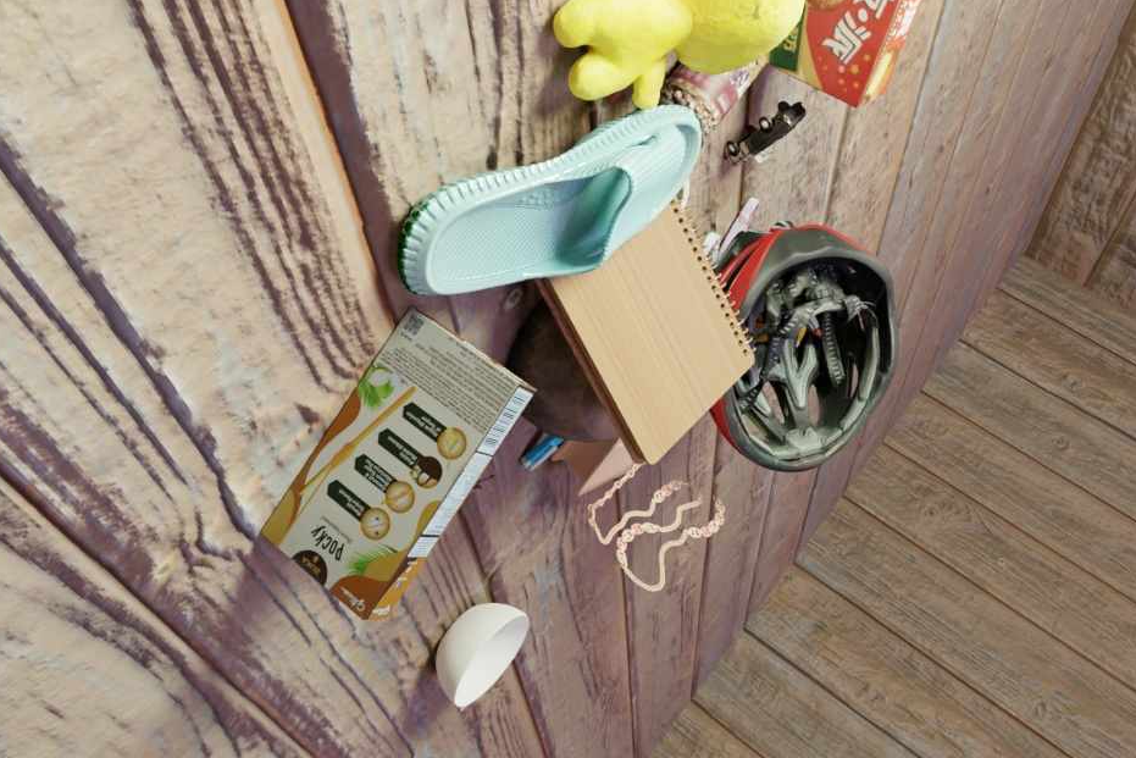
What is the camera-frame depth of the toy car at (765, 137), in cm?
107.0
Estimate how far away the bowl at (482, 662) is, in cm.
117.2
